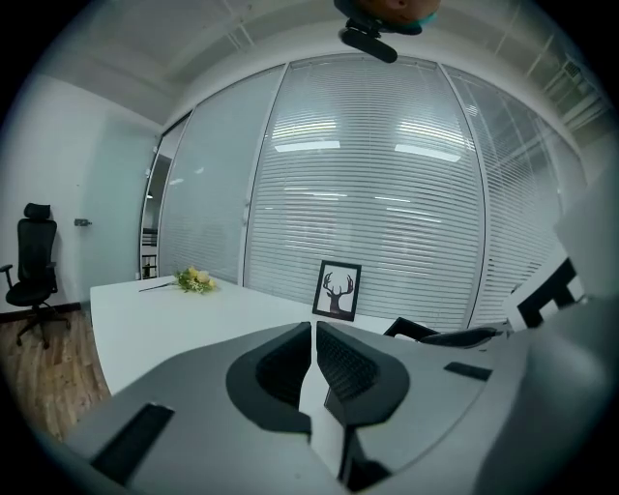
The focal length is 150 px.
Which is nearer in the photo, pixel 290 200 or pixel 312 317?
pixel 312 317

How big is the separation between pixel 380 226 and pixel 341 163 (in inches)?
12.77

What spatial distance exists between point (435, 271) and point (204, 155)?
156.7cm

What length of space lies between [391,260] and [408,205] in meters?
0.240

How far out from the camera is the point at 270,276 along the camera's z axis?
69.3 centimetres

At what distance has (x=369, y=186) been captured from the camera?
56.3cm

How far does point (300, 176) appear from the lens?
0.642 m

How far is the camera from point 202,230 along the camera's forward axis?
2.706ft

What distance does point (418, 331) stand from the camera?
22.2 cm

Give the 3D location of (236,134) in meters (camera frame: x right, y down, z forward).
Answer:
(-0.487, -0.739, 0.747)

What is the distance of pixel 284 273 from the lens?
67.1 centimetres

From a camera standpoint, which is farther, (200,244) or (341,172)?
(200,244)

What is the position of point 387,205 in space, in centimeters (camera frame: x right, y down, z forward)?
(31.1, -17.6, 54.7)

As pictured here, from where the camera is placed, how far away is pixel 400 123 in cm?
50.4

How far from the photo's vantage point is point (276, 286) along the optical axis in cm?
68.4

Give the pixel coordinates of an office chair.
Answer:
[34,262]

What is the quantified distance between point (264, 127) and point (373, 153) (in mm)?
619

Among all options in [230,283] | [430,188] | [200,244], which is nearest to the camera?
[430,188]
